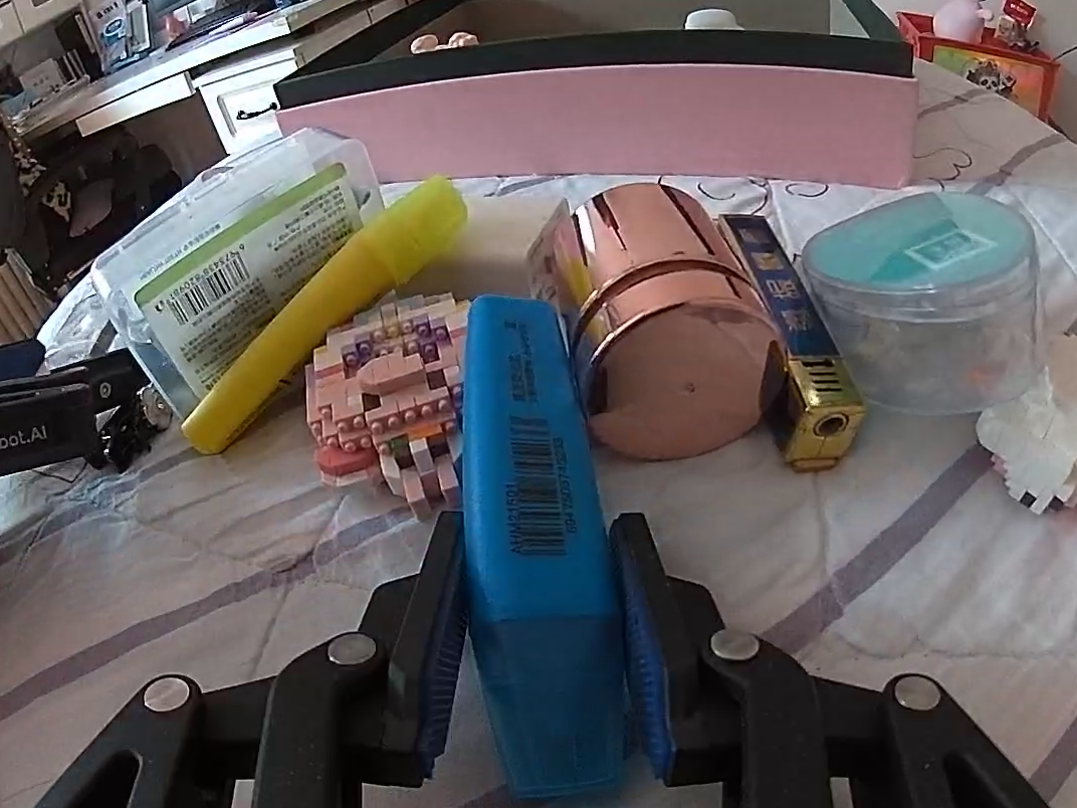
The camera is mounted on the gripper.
Input: Knock the blue marker at column 532, row 472 into the yellow marker at column 332, row 318: which way does the yellow marker at column 332, row 318 go on camera, right or left?
Output: left
Input: Hit the yellow marker at column 332, row 318 from its left side, as seen in the image: would it move toward the picture's middle?
Output: yes
Input: If the camera turned away from the gold lighter by mistake, from which edge of the view would the gold lighter leave, left or right?
Output: right
Input: In a Ken Burns effect going from the gold lighter to the blue marker at column 532, row 472, does the view drift left or right?
Output: left
Input: If each object's y is its pixel distance from the top edge of the image, which is farther from zero, the blue marker at column 532, row 472 or the gold lighter?
Output: the blue marker
